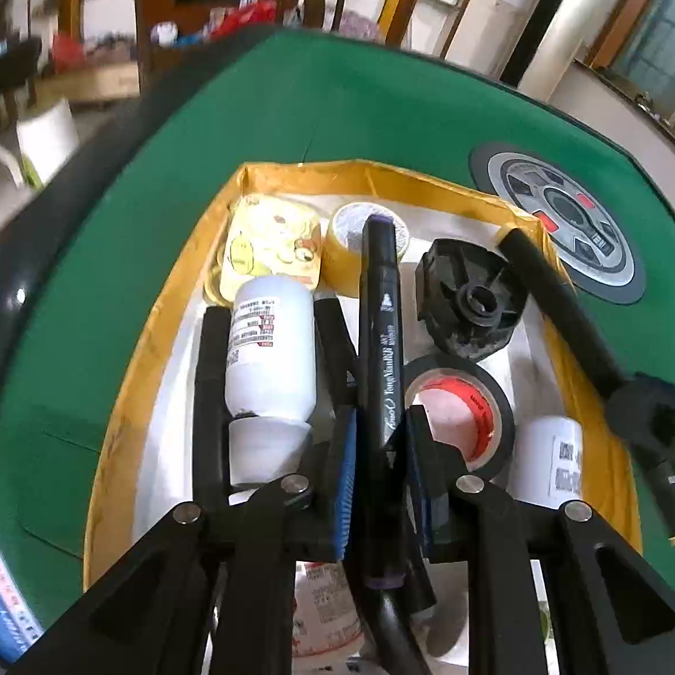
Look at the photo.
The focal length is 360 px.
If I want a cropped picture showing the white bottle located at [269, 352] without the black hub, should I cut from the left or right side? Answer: right
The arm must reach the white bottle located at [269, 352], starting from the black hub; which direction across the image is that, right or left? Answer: left
